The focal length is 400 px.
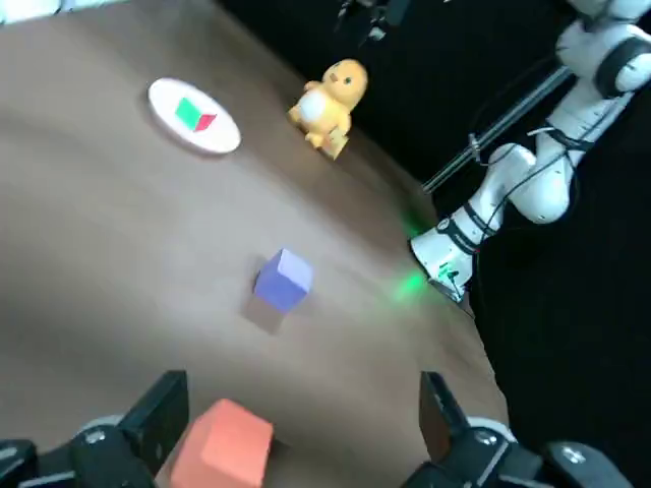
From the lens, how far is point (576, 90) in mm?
895

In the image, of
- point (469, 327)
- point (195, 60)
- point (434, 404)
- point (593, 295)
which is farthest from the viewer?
point (469, 327)

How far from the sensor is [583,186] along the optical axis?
1.017m

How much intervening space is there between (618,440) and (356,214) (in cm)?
70.9

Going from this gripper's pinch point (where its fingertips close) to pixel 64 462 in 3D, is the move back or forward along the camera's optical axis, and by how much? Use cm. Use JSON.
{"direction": "back", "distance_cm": 6.4}

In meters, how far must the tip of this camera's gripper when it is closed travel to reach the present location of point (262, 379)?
0.373

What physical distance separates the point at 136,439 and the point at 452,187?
165.4 cm

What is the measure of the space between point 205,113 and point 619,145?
0.998 m

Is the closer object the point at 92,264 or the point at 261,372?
the point at 92,264

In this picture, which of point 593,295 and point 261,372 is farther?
point 593,295

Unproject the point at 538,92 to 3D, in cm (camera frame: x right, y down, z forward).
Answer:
(77.7, -58.1, 144.0)

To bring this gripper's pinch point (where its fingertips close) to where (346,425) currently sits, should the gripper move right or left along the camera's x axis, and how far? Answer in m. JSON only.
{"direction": "right", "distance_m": 0.035}

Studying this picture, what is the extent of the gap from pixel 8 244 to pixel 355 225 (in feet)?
2.339

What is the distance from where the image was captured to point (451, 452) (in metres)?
0.092

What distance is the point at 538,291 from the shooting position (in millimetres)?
982

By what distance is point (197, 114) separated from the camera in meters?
0.707

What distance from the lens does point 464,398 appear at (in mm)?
816

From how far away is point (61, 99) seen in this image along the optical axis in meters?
0.569

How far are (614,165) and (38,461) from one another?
120.6 cm

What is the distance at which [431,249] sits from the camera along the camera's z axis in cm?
109.2

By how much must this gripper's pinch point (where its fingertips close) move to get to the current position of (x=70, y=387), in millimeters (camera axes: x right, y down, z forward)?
(-223, 74, 196)

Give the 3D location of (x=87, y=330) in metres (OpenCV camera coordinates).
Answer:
(-0.240, 0.082, 0.393)

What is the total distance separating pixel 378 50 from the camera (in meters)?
1.426

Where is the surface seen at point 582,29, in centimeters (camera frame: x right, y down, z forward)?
(53.9, -46.5, 82.7)

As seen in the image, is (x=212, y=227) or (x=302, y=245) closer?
(x=212, y=227)

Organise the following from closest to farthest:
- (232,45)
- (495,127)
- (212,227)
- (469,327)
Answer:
1. (212,227)
2. (469,327)
3. (232,45)
4. (495,127)

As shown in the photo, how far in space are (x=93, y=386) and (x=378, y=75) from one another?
1422mm
